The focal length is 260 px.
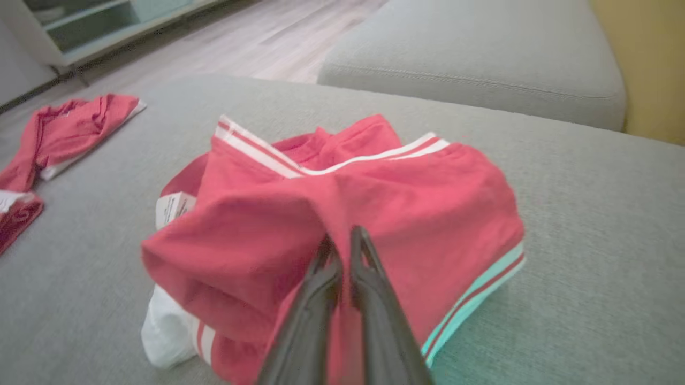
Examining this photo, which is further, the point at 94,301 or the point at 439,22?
the point at 439,22

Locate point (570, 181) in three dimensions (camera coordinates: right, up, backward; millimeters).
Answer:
(187, 27, -211)

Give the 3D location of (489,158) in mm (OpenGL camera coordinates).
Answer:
(133, 51, -237)

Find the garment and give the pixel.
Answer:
(348, 182)

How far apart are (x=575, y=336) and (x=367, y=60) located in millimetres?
523

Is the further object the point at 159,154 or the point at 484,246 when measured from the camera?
the point at 159,154

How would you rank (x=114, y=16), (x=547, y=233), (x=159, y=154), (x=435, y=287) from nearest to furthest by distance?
1. (x=435, y=287)
2. (x=547, y=233)
3. (x=159, y=154)
4. (x=114, y=16)

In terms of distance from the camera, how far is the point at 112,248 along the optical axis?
0.721ft

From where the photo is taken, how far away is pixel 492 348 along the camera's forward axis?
142 mm

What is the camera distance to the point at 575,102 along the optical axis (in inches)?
15.50

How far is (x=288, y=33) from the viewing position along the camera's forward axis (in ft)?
5.710

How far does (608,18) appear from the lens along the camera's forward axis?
568 millimetres

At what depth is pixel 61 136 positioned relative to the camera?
0.315m

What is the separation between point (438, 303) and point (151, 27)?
8.174 ft

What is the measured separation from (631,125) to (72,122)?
0.820 m

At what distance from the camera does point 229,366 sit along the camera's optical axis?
129 millimetres

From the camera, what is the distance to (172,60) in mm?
1637

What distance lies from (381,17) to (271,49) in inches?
47.52
